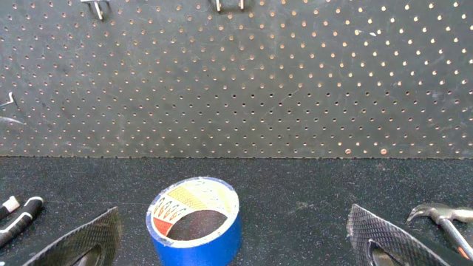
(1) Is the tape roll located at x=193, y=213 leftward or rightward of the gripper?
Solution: Going by the photo, left.
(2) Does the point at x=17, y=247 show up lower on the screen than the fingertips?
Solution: Yes.
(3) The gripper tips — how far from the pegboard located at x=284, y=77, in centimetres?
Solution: Something like 25 centimetres.
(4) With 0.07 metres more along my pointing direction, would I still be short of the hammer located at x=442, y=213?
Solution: Yes
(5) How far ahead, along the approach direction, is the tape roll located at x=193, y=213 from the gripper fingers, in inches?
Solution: 6 inches in the pointing direction.
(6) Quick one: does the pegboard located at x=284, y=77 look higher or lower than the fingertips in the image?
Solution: In the image, the pegboard located at x=284, y=77 appears higher than the fingertips.
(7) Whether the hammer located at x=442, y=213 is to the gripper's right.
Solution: Yes
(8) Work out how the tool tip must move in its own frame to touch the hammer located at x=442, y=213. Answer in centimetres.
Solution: Go 22 centimetres right, 13 centimetres down and 12 centimetres forward.
